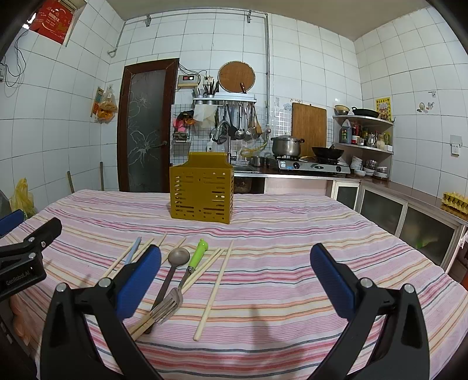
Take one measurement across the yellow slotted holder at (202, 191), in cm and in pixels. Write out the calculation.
Physical size ≈ 15.7 cm
Edge pixels: (169, 187), (233, 188)
Apparent size = √((233 - 169)² + (188 - 187)²) = 64 px
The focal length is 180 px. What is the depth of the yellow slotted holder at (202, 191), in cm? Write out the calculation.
Depth = focal length × physical size / apparent size = 180 × 15.7 / 64 = 44.2 cm
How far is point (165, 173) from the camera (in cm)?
175.2
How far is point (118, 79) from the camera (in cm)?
140.7
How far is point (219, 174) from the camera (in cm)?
40.8
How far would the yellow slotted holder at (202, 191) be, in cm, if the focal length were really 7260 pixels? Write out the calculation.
Depth = focal length × physical size / apparent size = 7260 × 15.7 / 64 = 1781.0 cm
